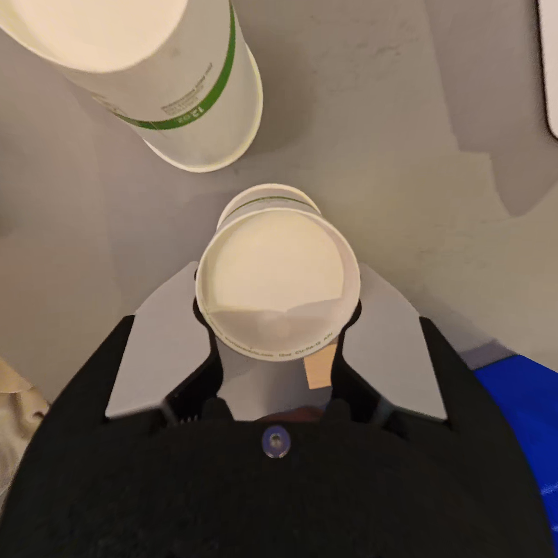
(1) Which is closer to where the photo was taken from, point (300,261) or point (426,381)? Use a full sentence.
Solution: Of point (426,381) and point (300,261), the one nearer the lens is point (426,381).
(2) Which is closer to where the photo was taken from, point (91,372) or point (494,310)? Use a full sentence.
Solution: Of point (494,310) and point (91,372), the one nearer the lens is point (91,372).
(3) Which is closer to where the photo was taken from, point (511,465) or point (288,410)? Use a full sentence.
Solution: Of point (288,410) and point (511,465), the one nearer the lens is point (511,465).
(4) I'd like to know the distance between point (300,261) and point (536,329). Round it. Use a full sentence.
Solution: The 3D distance between point (300,261) and point (536,329) comes to 29 cm.
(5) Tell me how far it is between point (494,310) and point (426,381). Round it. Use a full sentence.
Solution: The 3D distance between point (494,310) and point (426,381) comes to 23 cm.
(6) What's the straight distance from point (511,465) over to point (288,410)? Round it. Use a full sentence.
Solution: Point (288,410) lies at a distance from point (511,465) of about 23 cm.
